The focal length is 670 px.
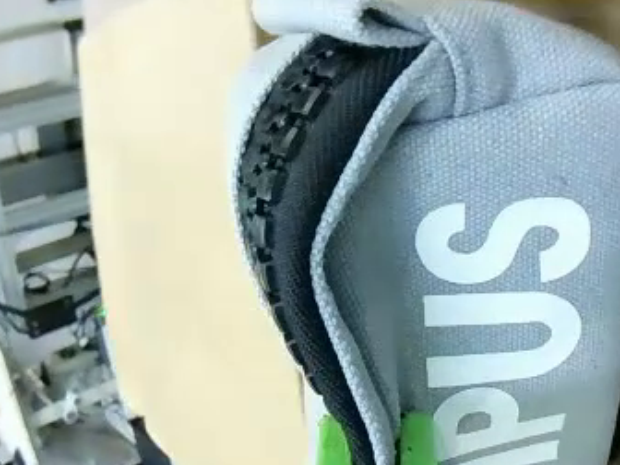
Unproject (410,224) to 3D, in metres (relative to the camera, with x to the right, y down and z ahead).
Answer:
(0.019, -0.002, 0.129)

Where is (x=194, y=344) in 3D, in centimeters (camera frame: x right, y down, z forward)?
(-5.4, 5.2, 31.0)

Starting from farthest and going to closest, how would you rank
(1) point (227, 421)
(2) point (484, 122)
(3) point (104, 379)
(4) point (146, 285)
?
(3) point (104, 379) > (4) point (146, 285) > (1) point (227, 421) > (2) point (484, 122)

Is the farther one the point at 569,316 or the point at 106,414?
the point at 106,414

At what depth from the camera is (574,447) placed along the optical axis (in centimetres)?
15.8

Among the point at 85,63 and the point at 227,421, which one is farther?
the point at 85,63

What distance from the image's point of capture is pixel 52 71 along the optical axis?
2.826 m

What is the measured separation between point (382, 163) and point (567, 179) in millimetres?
39

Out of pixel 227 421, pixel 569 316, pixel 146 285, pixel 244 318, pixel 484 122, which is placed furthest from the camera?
pixel 146 285

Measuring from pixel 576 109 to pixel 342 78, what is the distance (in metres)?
0.047

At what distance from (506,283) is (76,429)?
230.8 centimetres

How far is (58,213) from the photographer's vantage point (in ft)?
5.787

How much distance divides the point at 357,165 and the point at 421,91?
1.8 cm

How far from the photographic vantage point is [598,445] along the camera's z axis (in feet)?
0.526

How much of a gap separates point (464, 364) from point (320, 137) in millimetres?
63

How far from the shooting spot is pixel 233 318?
278 mm

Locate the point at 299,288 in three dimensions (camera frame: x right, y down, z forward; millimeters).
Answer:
(-2, 10, 117)

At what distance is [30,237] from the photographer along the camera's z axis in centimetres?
178.2

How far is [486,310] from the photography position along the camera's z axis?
0.451ft

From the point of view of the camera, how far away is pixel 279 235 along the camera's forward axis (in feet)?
0.372

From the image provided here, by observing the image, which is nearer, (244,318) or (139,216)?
(244,318)

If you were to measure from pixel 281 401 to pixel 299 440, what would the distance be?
18 millimetres

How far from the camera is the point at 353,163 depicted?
0.112m
